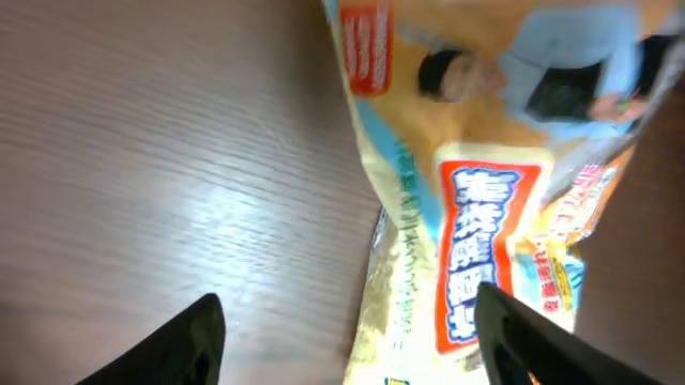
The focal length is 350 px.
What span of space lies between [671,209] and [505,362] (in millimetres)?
173

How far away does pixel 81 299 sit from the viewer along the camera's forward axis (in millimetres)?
176

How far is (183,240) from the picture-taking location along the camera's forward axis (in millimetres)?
168

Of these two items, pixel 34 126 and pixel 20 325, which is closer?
pixel 34 126

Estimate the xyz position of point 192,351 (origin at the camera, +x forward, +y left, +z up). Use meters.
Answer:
(0.077, 0.033, -0.036)

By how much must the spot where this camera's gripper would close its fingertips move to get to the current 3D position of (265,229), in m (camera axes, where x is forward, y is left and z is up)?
(0.075, 0.036, 0.016)

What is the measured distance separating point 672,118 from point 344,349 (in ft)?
0.672

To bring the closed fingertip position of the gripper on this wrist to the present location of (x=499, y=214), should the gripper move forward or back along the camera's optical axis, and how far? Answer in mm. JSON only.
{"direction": "forward", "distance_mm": 45}

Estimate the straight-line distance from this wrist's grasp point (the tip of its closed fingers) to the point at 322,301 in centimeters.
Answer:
9.7

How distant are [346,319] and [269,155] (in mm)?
102

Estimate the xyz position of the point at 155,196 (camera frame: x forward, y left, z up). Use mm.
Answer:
(159, 85, -2)

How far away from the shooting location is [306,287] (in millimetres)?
184

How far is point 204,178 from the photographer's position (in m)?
0.158

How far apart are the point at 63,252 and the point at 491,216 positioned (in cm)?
19.7

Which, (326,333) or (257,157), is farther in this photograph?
(326,333)

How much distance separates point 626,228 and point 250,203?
0.651 feet

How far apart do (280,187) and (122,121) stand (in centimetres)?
7.2

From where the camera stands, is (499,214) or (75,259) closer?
(499,214)

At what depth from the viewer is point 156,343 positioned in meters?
0.067

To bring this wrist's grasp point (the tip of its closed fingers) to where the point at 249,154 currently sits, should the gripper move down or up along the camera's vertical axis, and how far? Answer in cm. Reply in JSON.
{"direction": "up", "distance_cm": 5.1}

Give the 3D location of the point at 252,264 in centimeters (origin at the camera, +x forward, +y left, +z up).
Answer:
(17.7, 4.4, -3.8)

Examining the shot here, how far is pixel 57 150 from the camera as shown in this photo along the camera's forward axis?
148 mm

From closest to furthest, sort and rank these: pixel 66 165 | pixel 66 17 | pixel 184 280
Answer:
pixel 66 17 → pixel 66 165 → pixel 184 280

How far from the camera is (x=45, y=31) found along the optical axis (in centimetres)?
13.1

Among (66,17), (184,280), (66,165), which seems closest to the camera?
(66,17)

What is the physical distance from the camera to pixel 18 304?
174 mm

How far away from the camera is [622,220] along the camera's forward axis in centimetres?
18.4
